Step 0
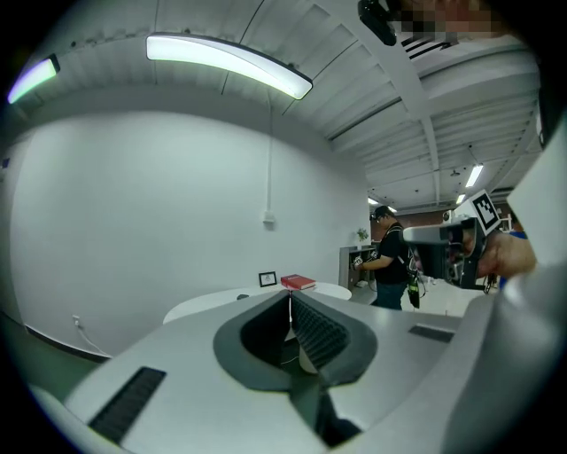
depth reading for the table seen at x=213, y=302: 2.3 ft
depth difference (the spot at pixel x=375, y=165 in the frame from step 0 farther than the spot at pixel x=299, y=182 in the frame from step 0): 3.2 ft
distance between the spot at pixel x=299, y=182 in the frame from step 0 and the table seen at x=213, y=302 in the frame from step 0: 4.3 ft
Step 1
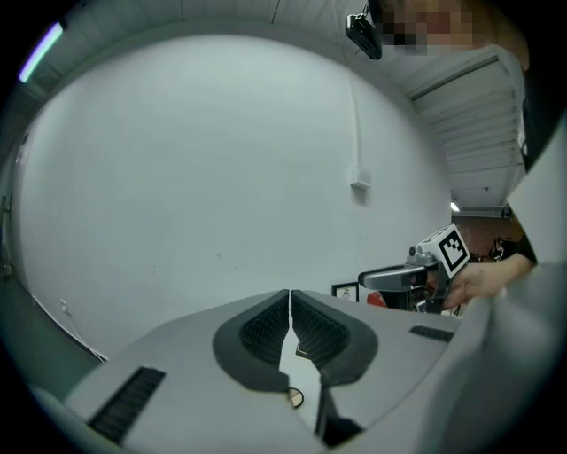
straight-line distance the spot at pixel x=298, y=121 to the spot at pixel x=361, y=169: 1.1 ft
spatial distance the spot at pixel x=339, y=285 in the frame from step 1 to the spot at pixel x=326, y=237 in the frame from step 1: 0.8 ft
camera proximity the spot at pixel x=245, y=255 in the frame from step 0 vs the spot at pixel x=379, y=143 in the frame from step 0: The spot at pixel x=245, y=255 in the frame from step 0
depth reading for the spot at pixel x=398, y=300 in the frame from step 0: 3.6 ft
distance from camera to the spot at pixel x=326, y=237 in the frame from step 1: 1.7 ft
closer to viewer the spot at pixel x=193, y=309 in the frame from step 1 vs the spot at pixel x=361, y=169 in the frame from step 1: The spot at pixel x=193, y=309 in the frame from step 1
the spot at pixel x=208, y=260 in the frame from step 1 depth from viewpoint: 1.3 ft
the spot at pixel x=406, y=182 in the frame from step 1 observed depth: 2.2 ft
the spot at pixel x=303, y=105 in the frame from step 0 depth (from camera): 3.9 ft
